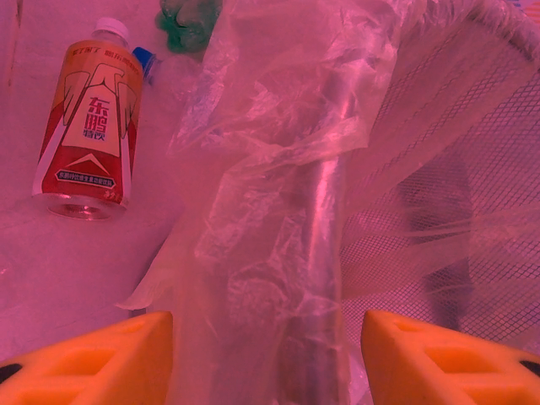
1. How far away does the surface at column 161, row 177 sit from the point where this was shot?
13.2 inches.
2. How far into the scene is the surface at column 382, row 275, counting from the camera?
About 11.6 inches.
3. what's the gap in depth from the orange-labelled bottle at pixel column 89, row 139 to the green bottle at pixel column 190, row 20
Depth difference is 3.8 inches.
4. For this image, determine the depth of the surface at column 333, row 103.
3.4 inches or so.
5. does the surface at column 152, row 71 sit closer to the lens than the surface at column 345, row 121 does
no
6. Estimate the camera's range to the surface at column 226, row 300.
3.1 inches from the camera.
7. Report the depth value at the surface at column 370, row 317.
I'd say 3.4 inches.
